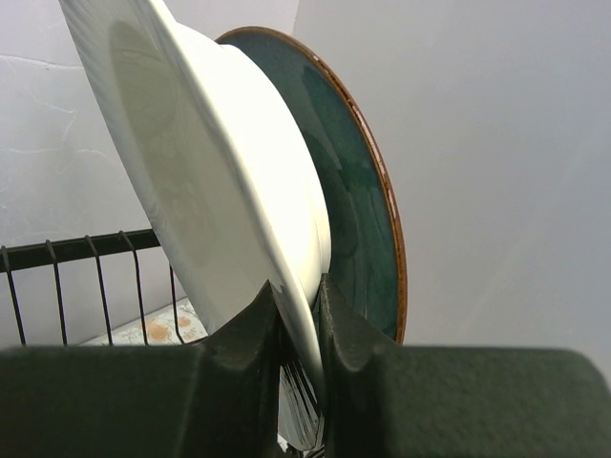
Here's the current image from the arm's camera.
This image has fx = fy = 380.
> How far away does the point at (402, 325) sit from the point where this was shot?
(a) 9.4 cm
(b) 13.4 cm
b
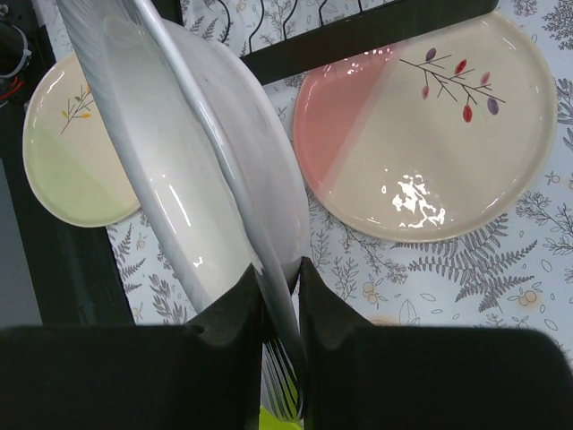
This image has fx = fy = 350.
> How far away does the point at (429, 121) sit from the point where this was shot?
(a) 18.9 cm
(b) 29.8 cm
b
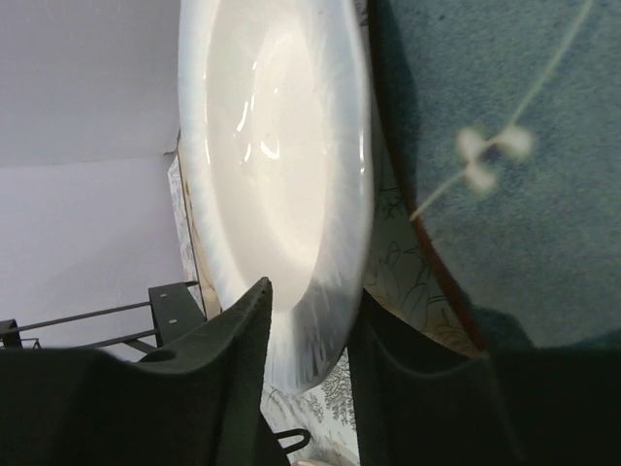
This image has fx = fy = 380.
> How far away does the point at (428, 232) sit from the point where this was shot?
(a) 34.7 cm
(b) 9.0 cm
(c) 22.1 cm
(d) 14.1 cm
b
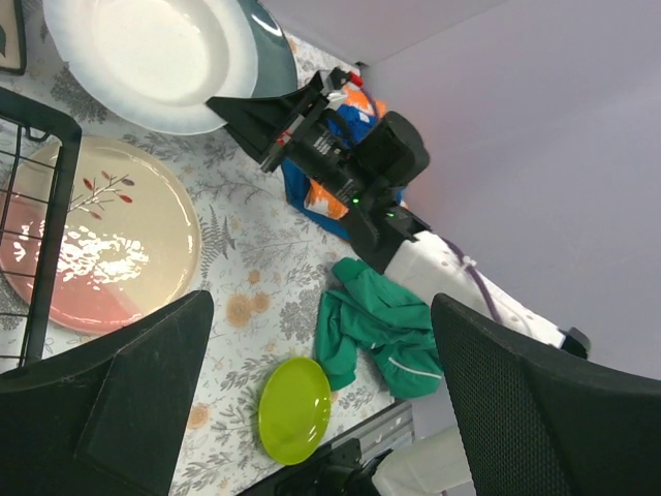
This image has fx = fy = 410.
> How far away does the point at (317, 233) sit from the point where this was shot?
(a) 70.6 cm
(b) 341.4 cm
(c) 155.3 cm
a
